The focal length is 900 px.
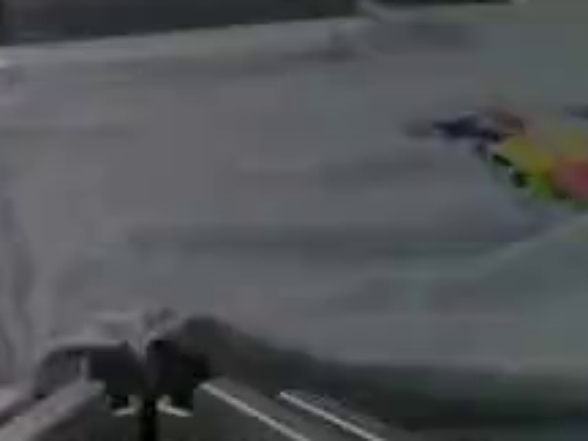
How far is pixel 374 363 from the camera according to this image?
0.30 metres

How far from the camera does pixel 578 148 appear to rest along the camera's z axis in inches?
19.88

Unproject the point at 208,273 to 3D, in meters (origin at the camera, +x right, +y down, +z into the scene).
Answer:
(-0.036, 0.022, 0.374)

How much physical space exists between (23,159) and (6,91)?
4.22 inches

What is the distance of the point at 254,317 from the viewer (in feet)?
1.14

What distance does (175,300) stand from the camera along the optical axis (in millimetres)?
355

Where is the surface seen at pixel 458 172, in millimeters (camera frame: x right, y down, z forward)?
(78, -24, 472)

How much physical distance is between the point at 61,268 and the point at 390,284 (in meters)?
0.13

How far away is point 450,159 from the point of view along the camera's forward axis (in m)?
0.49

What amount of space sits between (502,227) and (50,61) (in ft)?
1.14

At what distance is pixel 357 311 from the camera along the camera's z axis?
353mm

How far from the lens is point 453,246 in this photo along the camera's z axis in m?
0.41

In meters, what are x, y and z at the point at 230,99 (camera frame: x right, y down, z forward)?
(-0.041, -0.075, 0.559)

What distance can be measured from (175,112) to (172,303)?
21.0cm

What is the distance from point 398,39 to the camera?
0.67 metres

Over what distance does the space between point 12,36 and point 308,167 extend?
117.6cm

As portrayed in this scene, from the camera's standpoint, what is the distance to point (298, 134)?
513 millimetres

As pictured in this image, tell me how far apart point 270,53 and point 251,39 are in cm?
3.7
